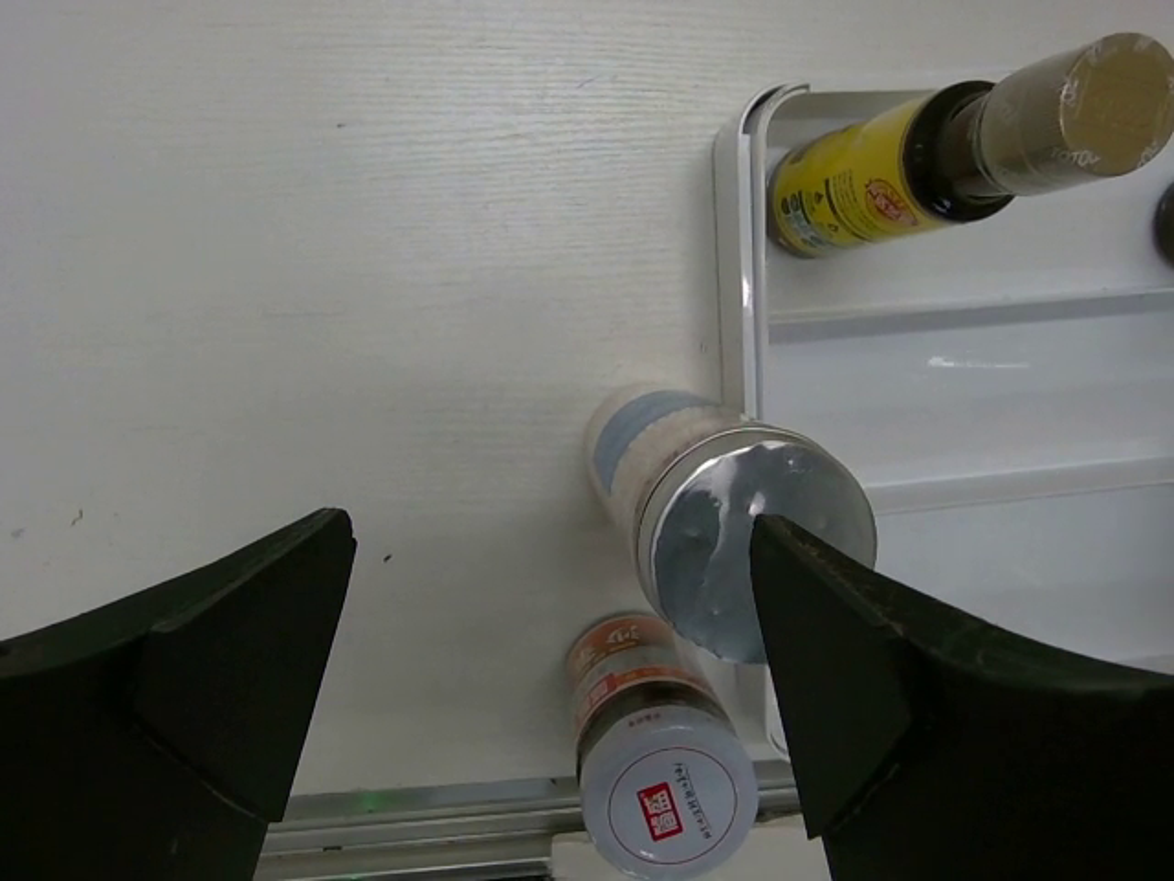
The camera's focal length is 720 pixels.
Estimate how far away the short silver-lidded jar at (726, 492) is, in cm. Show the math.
Physical size ≈ 5.0 cm
Edges: (638, 572), (793, 433)
Size in the image = √((793 - 638)² + (572 - 433)²) = 208 px
Distance = focal length · physical size / size in the image = 720 · 5.0 / 208 = 17.3 cm
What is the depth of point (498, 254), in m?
0.297
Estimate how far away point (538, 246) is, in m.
0.298
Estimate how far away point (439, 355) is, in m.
0.302
